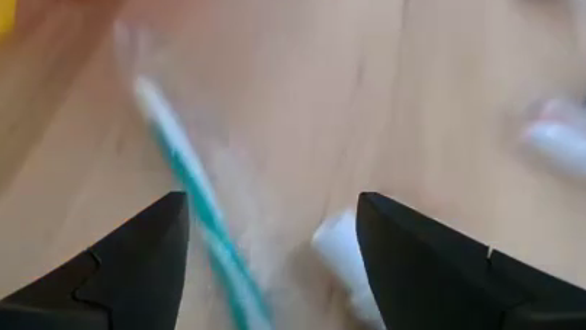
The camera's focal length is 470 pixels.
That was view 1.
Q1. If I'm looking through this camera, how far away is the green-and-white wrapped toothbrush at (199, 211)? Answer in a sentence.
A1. The green-and-white wrapped toothbrush at (199, 211) sits about 142 mm away.

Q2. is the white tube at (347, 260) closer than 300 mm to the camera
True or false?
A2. true

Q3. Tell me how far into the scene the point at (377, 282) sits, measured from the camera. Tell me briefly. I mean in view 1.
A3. About 99 mm from the camera.

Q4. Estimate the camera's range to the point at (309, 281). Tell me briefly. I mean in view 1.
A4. Roughly 148 mm from the viewpoint.

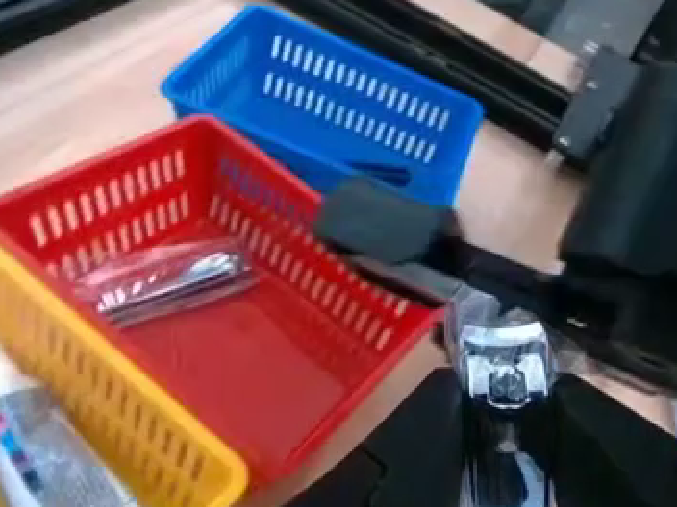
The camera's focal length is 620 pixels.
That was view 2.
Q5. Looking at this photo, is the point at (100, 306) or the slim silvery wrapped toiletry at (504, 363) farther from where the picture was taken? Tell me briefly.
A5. Probably the point at (100, 306).

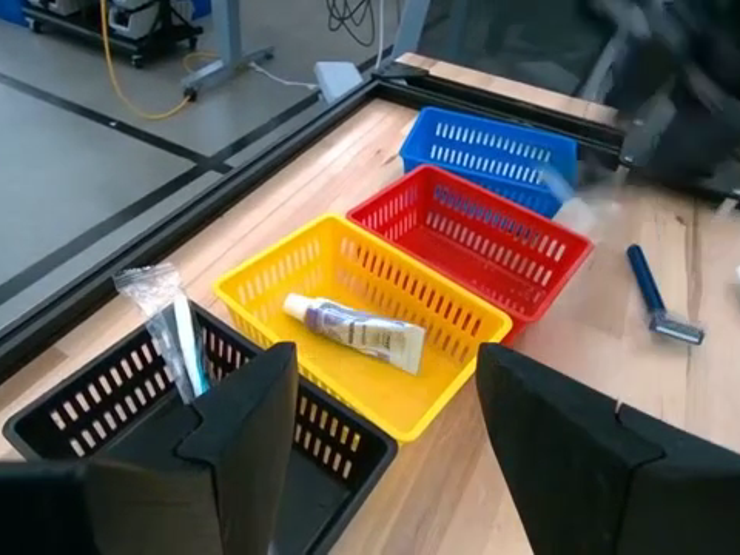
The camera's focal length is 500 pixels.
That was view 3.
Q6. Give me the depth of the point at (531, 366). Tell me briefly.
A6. 91 mm.

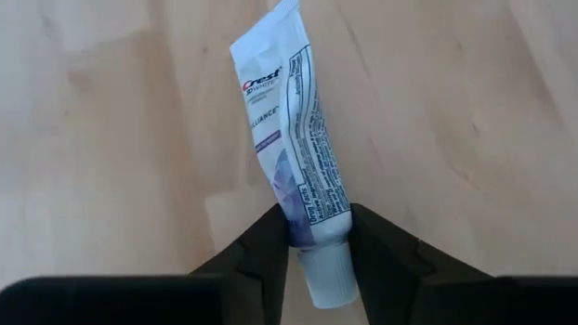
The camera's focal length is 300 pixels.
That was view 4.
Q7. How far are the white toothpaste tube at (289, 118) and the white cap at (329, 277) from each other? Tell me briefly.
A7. Roughly 48 mm.

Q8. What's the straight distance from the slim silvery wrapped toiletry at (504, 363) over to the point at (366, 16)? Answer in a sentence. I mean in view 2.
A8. They're about 457 mm apart.

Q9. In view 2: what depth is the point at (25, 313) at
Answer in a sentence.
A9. I'd say 240 mm.

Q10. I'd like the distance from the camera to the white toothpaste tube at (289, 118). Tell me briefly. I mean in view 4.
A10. Roughly 90 mm.

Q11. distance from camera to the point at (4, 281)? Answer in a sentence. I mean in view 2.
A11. Its depth is about 239 mm.

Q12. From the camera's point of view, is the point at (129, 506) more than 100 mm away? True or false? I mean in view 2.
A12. true

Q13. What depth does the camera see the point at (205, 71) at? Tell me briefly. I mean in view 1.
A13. 170 mm.

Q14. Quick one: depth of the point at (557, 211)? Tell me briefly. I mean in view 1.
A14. About 194 mm from the camera.

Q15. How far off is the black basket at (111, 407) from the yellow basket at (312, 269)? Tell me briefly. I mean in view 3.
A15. Close to 160 mm.

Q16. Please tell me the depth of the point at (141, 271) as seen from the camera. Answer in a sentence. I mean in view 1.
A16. That's 70 mm.

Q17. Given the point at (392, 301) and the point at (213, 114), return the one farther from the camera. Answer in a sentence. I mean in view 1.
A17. The point at (213, 114) is more distant.

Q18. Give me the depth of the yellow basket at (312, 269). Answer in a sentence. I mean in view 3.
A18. That's 365 mm.

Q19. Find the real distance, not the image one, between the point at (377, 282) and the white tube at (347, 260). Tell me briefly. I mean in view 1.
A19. approx 49 mm

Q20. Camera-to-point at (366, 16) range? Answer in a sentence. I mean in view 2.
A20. It's about 508 mm away.

